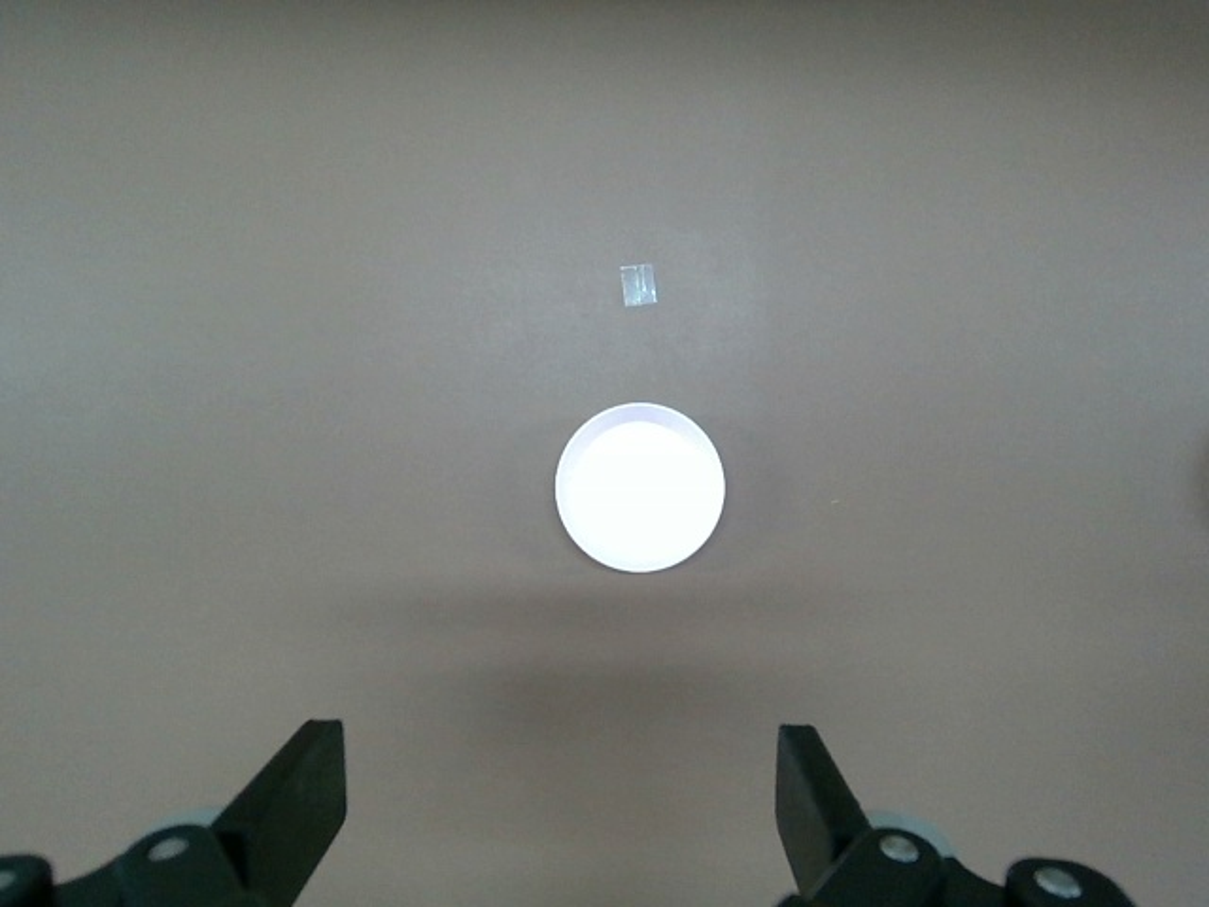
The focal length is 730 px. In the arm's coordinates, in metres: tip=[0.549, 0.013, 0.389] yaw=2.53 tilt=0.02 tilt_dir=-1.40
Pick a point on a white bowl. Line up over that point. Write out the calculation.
White bowl: at (641, 490)
Spot straight below the gripper: (606, 506)
Gap right in the picture ≈ 0.026 m
Gap up in the picture ≈ 0.011 m
Picture right, in the arm's axes = (cos(yaw), sin(yaw)) = (cos(2.53), sin(2.53)) = (-0.819, 0.574)
Picture up, in the arm's axes = (-sin(yaw), cos(yaw)) = (-0.574, -0.819)
Move = gap right × picture right + gap up × picture up = 0.026 × (-0.819, 0.574) + 0.011 × (-0.574, -0.819) = (-0.028, 0.006) m
New position = tip + move = (0.549, 0.013) + (-0.028, 0.006) = (0.521, 0.019) m
Distance to move = √((-0.028)² + 0.006²) = 0.029 m
Lined up to begin with (within 0.02 m)? 0.029 ≥ 0.02, so no
